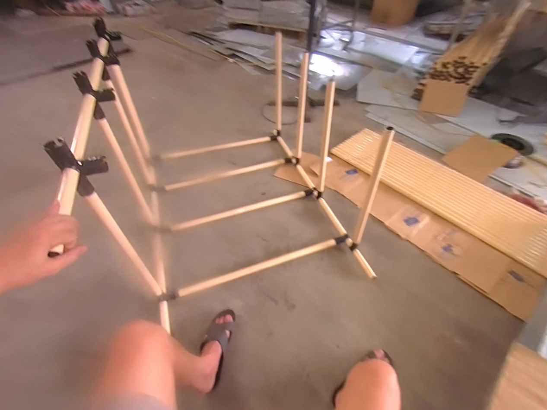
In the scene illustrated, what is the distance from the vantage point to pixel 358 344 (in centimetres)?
96.3

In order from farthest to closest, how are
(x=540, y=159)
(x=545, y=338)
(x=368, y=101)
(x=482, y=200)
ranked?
(x=368, y=101) > (x=540, y=159) > (x=482, y=200) > (x=545, y=338)

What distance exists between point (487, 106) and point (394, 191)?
50.17 inches

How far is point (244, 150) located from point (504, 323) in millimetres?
1529

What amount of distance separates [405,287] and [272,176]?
862 mm

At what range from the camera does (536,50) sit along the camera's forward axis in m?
1.895

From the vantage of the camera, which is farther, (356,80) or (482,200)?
(356,80)

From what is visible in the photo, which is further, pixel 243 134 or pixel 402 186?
pixel 243 134

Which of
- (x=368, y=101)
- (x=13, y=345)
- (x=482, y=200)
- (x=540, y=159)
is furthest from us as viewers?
(x=368, y=101)

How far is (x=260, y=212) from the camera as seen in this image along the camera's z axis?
4.214 feet

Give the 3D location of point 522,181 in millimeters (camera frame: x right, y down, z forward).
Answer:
(1414, -131, 1482)

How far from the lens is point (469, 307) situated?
3.162ft

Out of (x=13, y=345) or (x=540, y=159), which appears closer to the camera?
(x=13, y=345)

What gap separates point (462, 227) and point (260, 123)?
155.0 cm

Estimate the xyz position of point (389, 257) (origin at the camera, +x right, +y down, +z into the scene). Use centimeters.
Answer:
(51.8, 23.3, 116.4)

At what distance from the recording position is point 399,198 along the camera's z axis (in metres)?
1.412

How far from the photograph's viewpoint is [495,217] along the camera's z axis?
1.296 meters

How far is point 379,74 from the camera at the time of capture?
7.678ft

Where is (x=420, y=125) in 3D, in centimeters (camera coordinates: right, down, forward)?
(109.4, -59.5, 194.4)

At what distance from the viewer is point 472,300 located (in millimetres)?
978

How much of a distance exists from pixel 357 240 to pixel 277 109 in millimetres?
955

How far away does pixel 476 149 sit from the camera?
1559 millimetres

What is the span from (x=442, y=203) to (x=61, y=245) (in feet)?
5.148
